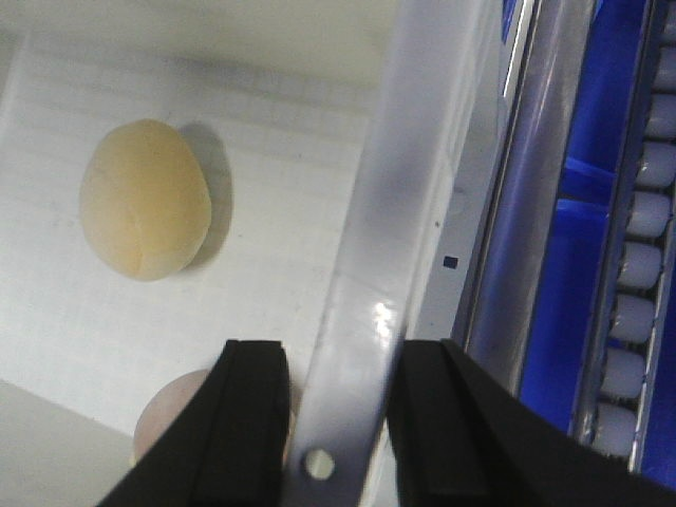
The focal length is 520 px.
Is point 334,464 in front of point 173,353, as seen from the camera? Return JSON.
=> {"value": true}
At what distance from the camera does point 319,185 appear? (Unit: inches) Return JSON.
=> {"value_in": 12.8}
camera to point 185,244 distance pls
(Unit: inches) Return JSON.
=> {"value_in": 11.9}
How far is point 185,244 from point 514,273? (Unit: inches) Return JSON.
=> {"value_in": 7.7}
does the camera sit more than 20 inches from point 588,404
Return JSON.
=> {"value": false}
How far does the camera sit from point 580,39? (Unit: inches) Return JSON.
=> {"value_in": 13.3}
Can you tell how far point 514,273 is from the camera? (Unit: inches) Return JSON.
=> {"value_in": 12.4}
